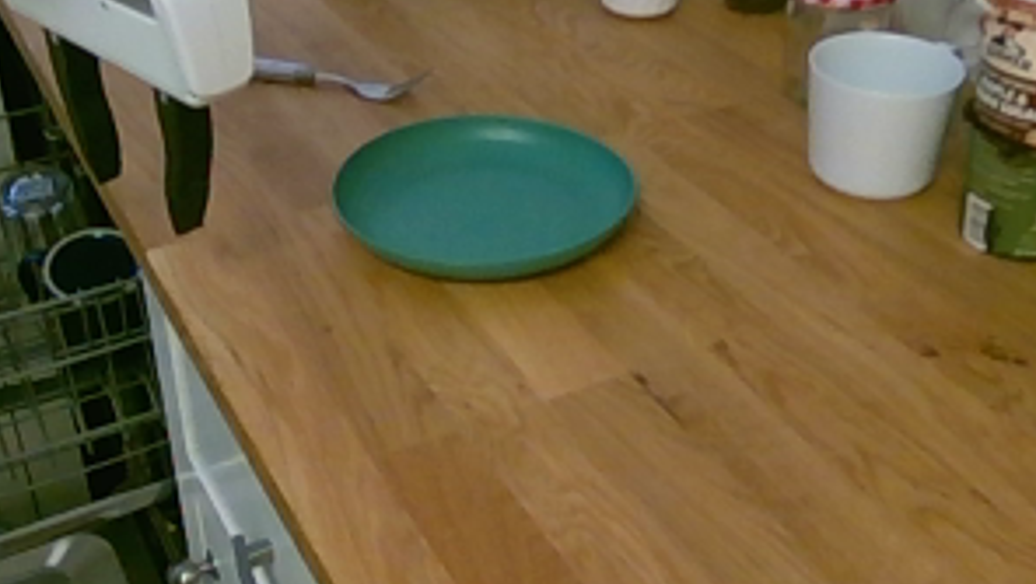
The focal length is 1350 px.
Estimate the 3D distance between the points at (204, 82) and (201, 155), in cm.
8.0
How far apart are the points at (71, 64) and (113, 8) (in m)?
0.09
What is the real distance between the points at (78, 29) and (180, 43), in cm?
10.9
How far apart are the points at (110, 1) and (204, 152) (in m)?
0.09
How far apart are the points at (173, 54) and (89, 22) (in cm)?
8.1
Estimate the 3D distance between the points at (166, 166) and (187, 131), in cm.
2.7
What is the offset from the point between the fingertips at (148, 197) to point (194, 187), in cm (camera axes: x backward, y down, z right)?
4.5, -0.3, 3.7
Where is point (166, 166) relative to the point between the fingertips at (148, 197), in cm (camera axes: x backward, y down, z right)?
5.6, -1.4, 2.5
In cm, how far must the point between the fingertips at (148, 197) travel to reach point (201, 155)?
7.2
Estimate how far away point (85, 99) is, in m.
0.78
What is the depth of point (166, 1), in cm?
63.4
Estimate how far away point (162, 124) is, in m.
0.71
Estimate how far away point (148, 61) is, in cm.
68.0
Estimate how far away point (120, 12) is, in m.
0.68
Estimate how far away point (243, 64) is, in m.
0.67
